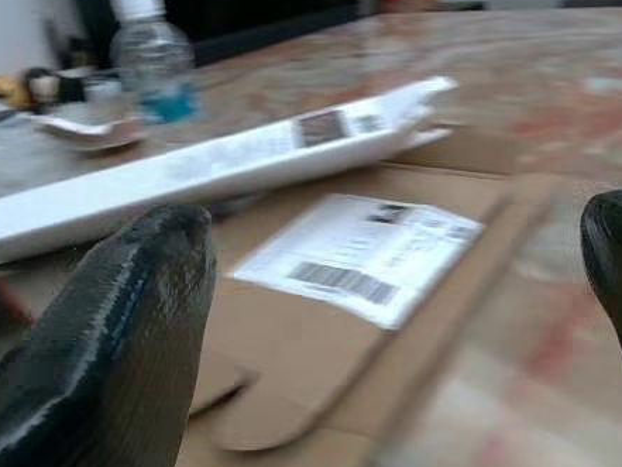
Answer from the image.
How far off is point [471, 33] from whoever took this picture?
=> Around 78.6cm.
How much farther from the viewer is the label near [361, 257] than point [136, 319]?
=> Around 20.7cm.
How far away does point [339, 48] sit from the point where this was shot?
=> Around 83.3cm.
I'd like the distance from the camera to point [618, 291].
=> Around 8.6cm.
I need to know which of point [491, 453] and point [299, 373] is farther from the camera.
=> Point [299, 373].
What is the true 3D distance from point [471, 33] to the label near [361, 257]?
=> Around 61.8cm.
